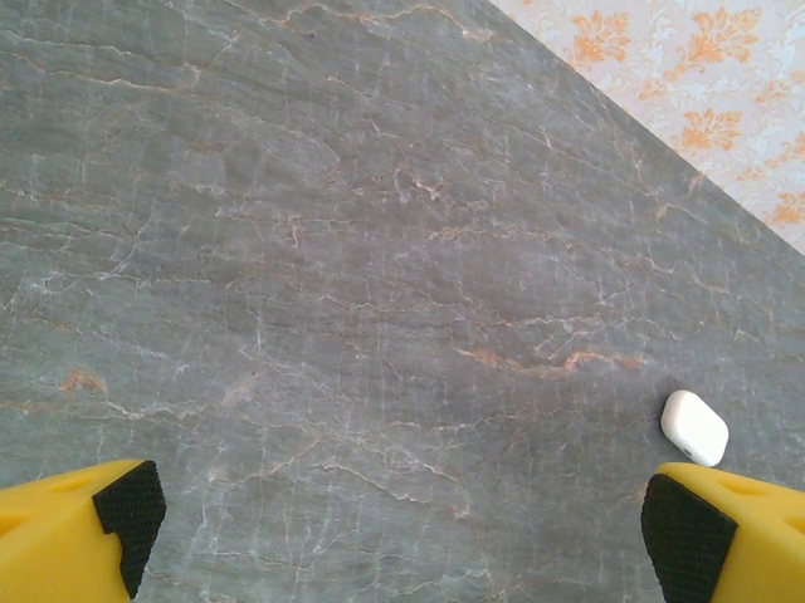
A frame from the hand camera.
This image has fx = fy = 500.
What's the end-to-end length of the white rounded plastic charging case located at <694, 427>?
60 millimeters

